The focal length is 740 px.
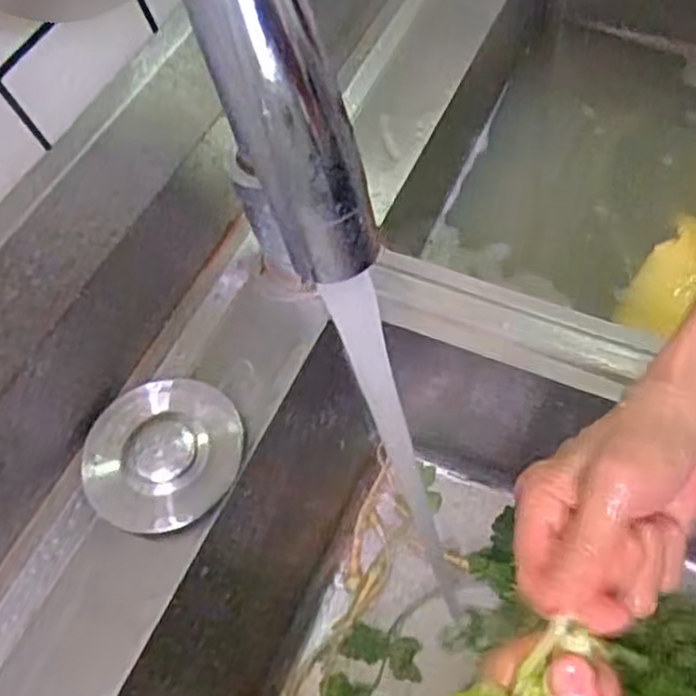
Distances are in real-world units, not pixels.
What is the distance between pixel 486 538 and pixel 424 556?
0.056 meters

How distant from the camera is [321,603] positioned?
68.2cm

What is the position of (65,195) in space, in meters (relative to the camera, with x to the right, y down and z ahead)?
(-0.136, -0.079, 0.399)

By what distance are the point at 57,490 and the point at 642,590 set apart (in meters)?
0.322

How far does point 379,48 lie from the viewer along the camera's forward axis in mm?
598

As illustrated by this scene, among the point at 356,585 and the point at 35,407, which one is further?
the point at 356,585

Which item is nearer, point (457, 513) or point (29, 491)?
point (29, 491)

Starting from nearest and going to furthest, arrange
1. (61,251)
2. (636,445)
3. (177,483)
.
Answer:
1. (636,445)
2. (61,251)
3. (177,483)

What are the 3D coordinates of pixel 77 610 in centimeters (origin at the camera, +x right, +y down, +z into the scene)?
(-13.6, 13.5, 45.9)

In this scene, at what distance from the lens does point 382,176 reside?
21.29 inches

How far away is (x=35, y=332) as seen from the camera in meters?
0.411

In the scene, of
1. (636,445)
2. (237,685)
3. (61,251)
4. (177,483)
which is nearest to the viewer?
(636,445)

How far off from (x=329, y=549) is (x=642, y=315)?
337 millimetres

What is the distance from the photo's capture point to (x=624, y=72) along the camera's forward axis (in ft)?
2.293

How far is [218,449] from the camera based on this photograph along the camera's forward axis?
470 mm

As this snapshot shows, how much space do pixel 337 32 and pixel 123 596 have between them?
1.414 ft

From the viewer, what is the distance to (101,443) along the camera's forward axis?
0.465 metres

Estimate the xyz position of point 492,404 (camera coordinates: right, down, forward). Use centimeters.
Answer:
(11.2, 4.1, 56.1)

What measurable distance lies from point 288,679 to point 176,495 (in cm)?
28.3

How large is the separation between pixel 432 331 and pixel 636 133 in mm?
367

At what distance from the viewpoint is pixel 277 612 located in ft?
2.244

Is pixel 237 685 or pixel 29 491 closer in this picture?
pixel 29 491

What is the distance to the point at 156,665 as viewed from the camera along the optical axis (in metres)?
0.665
